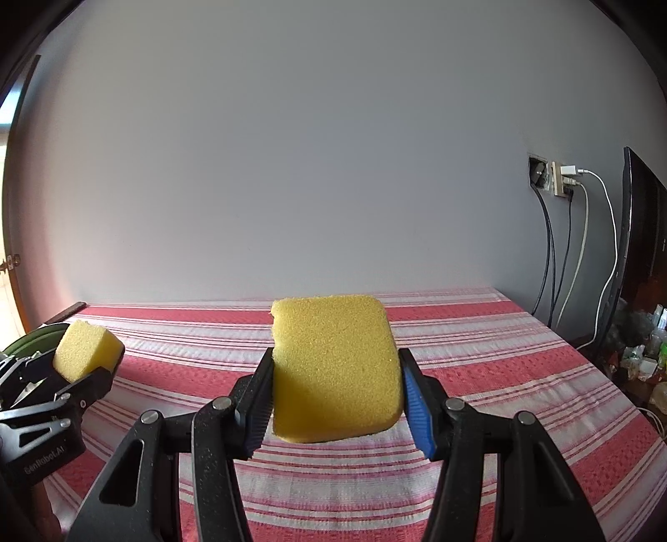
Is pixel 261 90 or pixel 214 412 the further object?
pixel 261 90

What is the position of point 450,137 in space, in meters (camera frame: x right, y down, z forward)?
(0.211, -0.274, 0.379)

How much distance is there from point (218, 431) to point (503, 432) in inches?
3.61

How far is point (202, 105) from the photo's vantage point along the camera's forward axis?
34.3 centimetres

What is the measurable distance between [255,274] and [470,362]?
38.5cm

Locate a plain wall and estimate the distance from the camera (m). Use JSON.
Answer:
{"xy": [291, 166], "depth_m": 0.397}

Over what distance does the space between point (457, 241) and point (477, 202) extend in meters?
0.090

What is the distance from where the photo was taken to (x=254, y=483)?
0.452 feet

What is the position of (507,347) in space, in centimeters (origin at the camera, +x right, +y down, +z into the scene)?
(22.6, 8.0, 27.5)

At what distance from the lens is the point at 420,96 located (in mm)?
350

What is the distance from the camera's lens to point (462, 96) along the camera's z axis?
34.5 centimetres

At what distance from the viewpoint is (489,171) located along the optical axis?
39.9 centimetres

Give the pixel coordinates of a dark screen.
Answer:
(642, 233)

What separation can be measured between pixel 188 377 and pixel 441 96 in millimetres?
599

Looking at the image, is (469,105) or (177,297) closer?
(469,105)

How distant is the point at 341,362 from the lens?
103 millimetres

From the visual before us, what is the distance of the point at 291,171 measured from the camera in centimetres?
40.1

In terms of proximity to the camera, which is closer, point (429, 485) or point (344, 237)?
point (429, 485)

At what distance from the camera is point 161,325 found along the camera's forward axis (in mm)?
375
